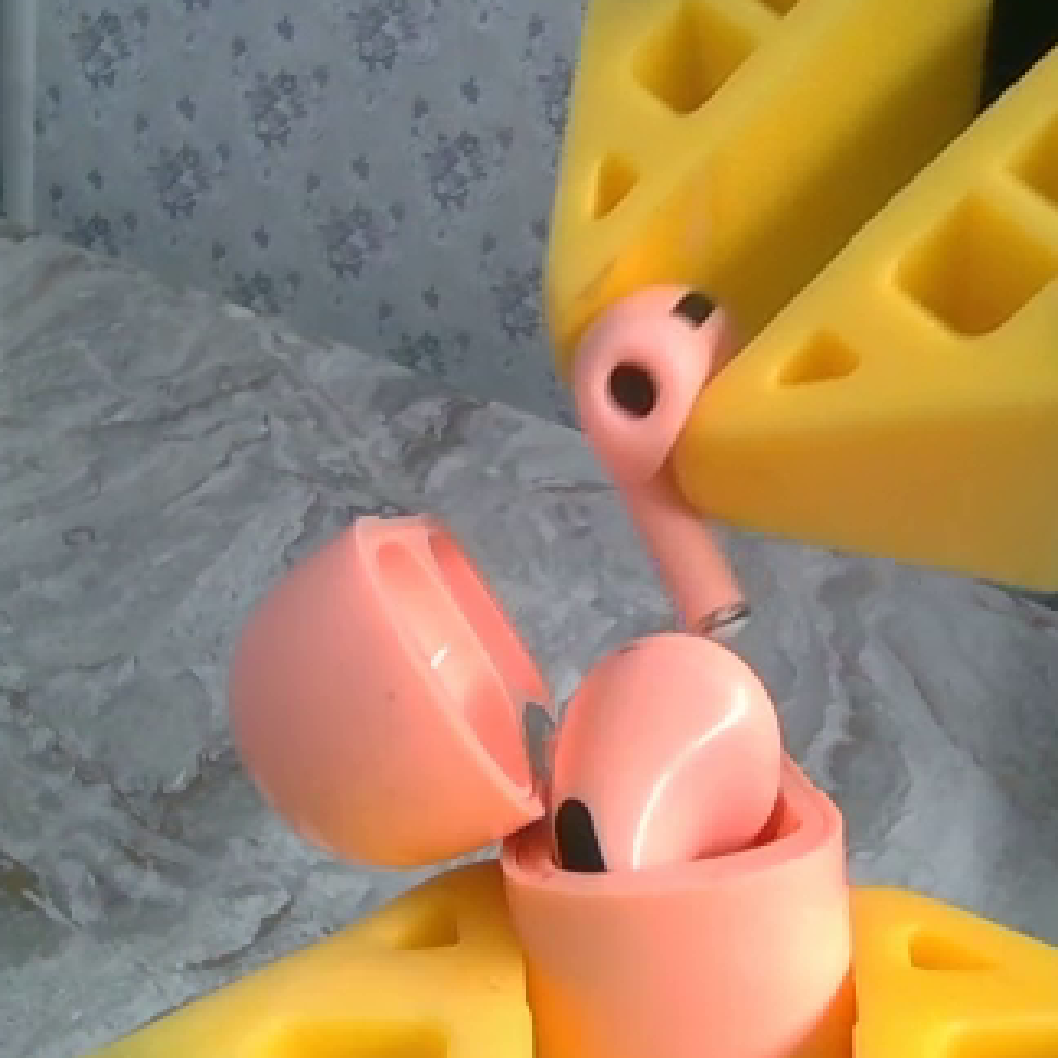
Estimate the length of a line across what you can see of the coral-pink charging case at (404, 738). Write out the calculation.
True size ≈ 2.0 cm
Endpoints: (301, 562), (469, 850)
Apparent size = √((469 − 301)² + (850 − 562)²) = 333 px
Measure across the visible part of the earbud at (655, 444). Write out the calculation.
True size ≈ 2.5 cm
Endpoints: (645, 292), (664, 579)
Apparent size = √((664 − 645)² + (579 − 292)²) = 288 px
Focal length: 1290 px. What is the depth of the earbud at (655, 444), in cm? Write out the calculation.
Depth = focal length × true size ÷ apparent size = 1290 × 2.5 ÷ 288 = 11.2 cm
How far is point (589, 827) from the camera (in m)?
0.075
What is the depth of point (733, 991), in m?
0.071
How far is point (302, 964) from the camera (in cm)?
7.4
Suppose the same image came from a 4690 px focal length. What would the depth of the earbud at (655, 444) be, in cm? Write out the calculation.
Depth = focal length × true size ÷ apparent size = 4690 × 2.5 ÷ 288 = 40.7 cm
